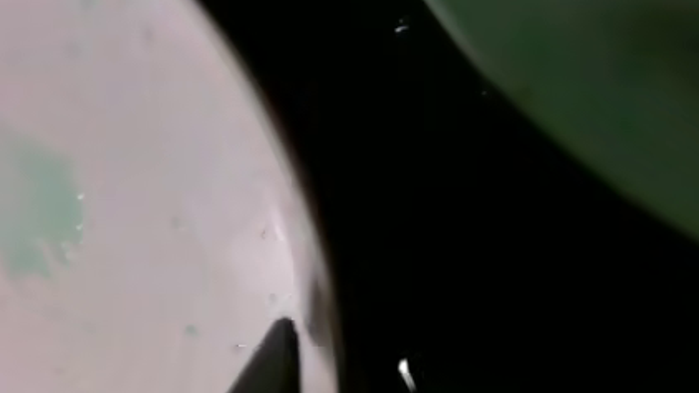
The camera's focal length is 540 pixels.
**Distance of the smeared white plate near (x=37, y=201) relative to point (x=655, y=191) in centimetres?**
11.9

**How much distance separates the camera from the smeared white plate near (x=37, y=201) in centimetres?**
11.6

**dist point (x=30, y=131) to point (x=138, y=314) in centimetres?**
4.6

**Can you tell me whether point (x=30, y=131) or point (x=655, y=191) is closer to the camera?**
point (x=655, y=191)

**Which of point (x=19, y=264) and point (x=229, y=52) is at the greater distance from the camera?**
point (x=19, y=264)

